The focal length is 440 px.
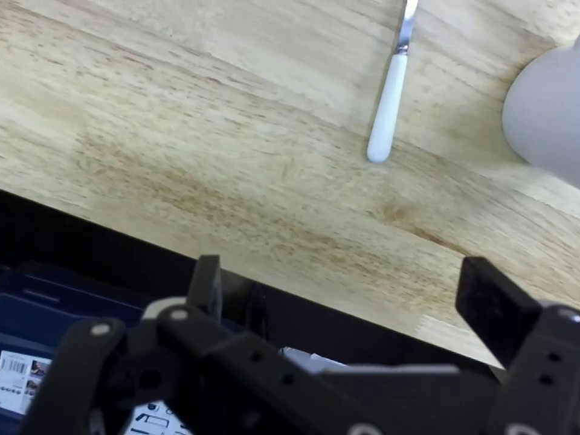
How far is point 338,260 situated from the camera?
0.30 metres

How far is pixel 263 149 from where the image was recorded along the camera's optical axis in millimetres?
266

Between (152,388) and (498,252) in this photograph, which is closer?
(152,388)

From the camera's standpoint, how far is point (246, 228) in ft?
0.93

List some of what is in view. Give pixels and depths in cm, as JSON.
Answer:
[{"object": "table", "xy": [232, 120], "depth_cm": 25.8}, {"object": "spoon", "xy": [388, 115], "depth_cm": 26.1}]

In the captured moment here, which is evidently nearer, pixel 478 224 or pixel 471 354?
pixel 478 224

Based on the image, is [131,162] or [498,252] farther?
[498,252]

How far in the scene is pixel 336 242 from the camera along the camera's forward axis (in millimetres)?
293

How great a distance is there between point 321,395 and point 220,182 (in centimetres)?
20.5

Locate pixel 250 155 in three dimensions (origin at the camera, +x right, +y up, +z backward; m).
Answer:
(-0.024, 0.037, -0.267)

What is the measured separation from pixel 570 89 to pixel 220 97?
0.573ft

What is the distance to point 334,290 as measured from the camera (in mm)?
306

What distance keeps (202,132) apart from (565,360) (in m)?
0.21

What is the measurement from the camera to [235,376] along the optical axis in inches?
3.35

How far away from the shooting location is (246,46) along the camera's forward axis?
24.4 centimetres

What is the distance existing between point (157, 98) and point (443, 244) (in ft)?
0.67

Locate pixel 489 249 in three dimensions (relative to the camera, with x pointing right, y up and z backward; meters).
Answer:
(0.132, -0.021, -0.306)

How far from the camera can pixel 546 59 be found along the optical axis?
24.9 centimetres
